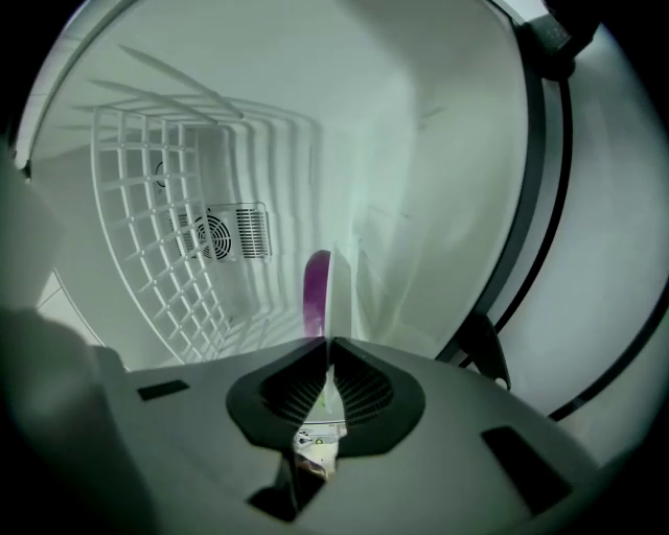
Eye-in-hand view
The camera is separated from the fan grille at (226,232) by 23.4 cm.
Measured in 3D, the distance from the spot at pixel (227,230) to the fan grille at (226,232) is 0.4 cm.
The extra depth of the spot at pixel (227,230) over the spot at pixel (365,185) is 3.2 cm.
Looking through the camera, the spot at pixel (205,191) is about 20.0 cm away.
